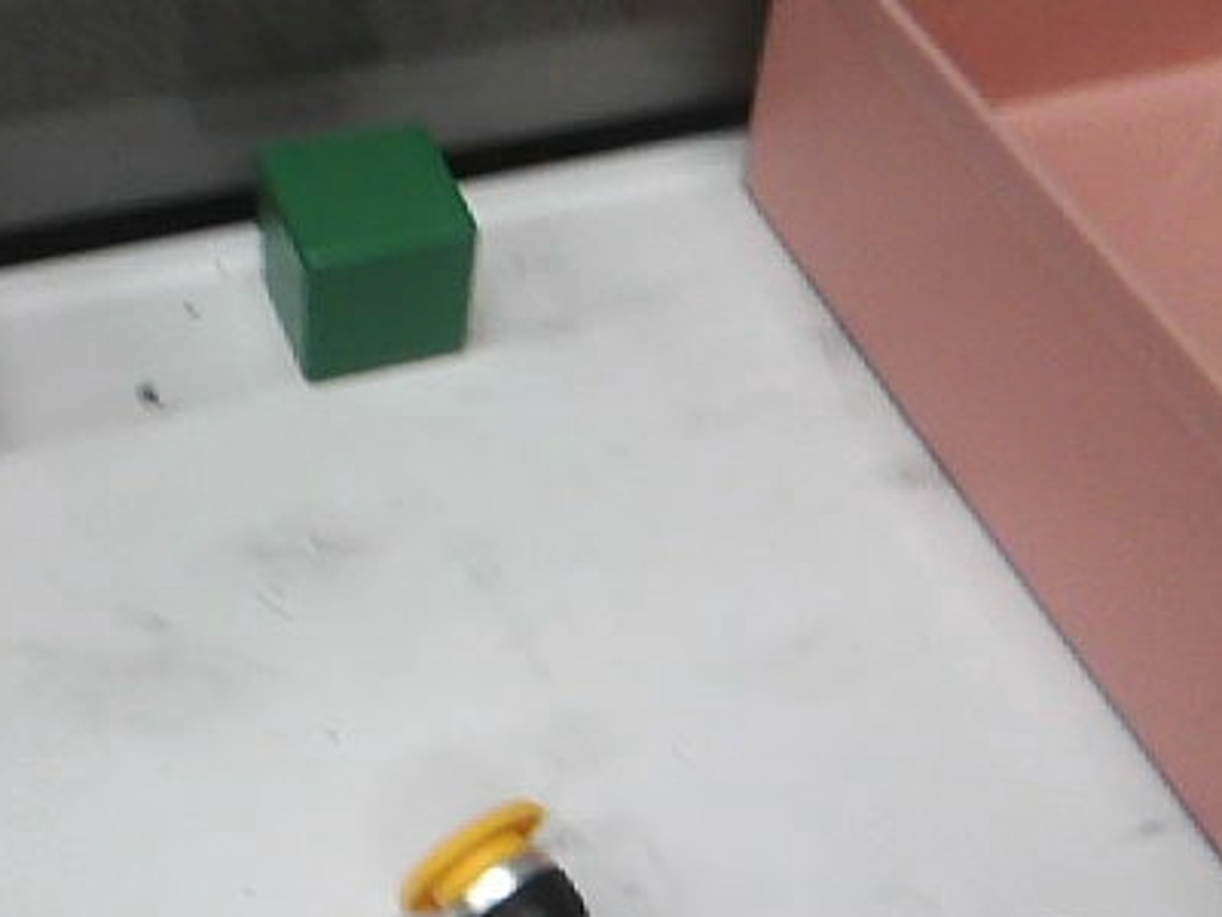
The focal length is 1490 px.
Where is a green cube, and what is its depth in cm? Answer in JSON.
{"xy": [362, 212], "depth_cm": 39.8}
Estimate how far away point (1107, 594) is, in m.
0.372
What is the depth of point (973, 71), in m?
0.495
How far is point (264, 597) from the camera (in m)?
0.386
